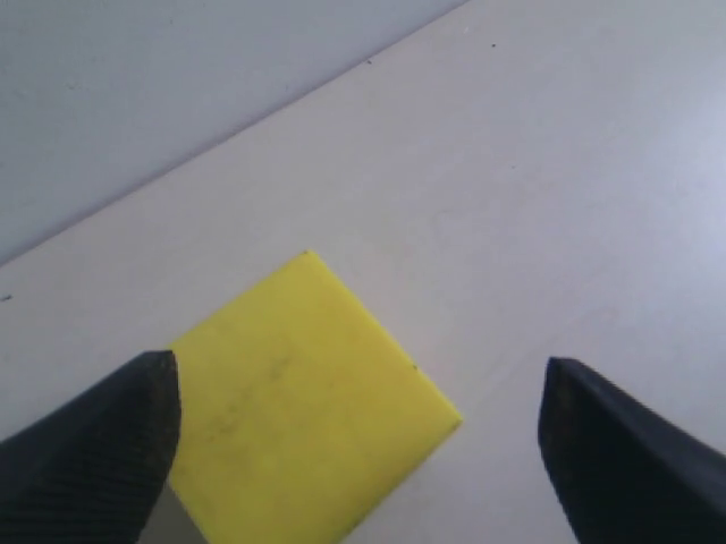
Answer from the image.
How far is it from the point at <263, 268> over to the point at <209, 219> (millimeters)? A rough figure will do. 31 mm
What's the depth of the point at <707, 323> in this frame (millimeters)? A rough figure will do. 214 mm
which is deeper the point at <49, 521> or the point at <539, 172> the point at <539, 172>
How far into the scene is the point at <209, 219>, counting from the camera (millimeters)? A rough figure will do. 220 mm
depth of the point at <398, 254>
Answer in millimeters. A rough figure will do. 219 mm
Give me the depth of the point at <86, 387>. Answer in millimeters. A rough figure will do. 187 mm
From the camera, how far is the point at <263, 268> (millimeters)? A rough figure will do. 212 mm
